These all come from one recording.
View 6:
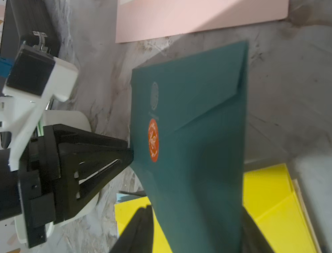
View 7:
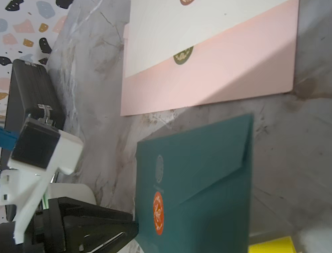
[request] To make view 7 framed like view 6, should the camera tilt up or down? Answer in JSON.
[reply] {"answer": "down"}
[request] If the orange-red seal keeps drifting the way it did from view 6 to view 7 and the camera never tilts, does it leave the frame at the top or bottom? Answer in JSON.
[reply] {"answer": "bottom"}
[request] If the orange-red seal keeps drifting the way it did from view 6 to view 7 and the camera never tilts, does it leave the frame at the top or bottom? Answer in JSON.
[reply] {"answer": "bottom"}
